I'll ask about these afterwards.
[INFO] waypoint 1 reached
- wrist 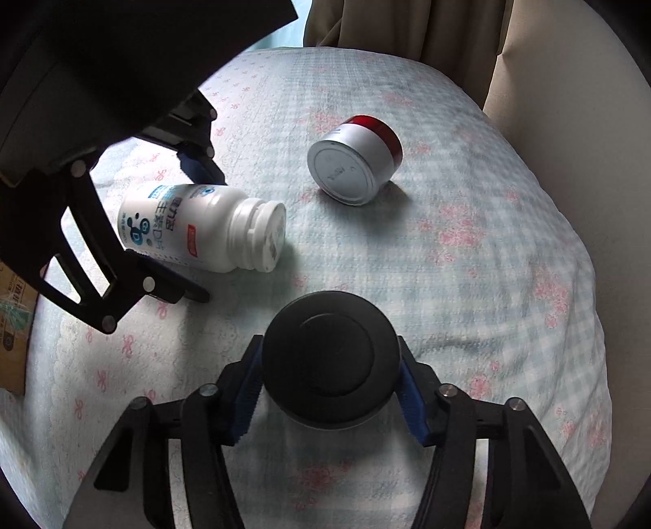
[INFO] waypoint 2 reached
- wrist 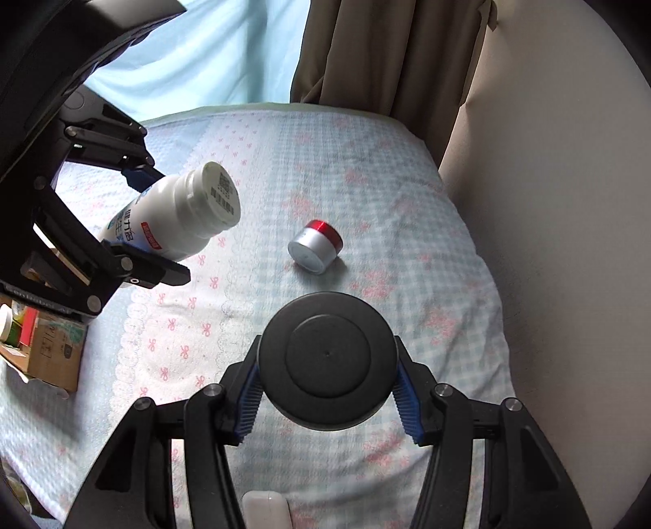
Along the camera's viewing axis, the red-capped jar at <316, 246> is 27.0 cm out.
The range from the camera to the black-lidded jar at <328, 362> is 7.8 cm.
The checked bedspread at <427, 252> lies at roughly 33.2 cm from the camera.
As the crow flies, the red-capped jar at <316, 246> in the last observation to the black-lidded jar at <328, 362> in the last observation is 20.2 cm.
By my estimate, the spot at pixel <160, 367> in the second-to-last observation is 11.7 cm from the camera.
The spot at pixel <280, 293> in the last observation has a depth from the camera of 28.7 cm.
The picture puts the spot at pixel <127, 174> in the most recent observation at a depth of 10.6 cm.
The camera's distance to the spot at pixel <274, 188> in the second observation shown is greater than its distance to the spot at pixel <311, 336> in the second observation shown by 28.9 cm.
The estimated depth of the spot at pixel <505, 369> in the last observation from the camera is 26.0 cm.
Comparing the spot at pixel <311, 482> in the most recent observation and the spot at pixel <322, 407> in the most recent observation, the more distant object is the spot at pixel <311, 482> in the most recent observation.
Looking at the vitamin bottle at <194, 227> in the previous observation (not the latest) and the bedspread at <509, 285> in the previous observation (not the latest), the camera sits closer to the vitamin bottle.
